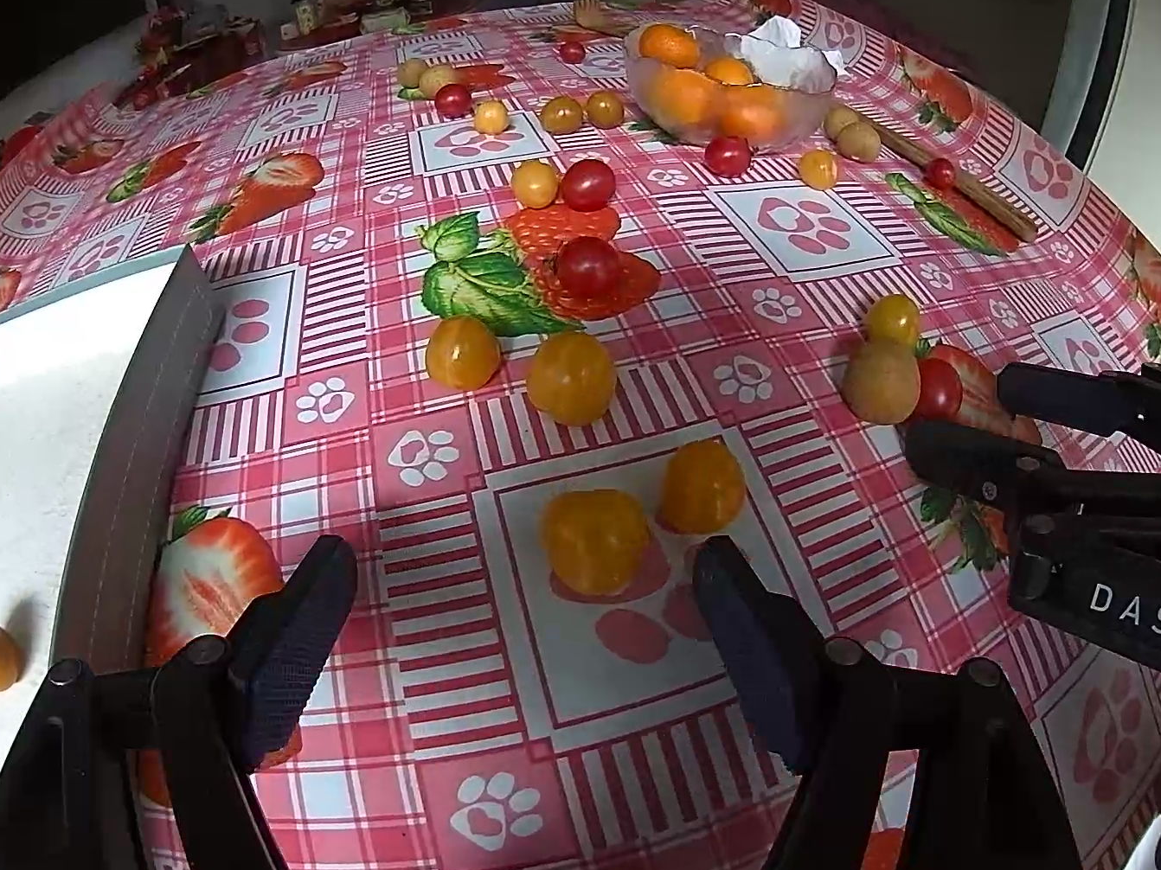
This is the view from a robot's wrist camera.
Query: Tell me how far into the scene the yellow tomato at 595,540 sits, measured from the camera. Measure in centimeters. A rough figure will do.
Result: 11
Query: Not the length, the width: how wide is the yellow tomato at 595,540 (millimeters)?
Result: 24
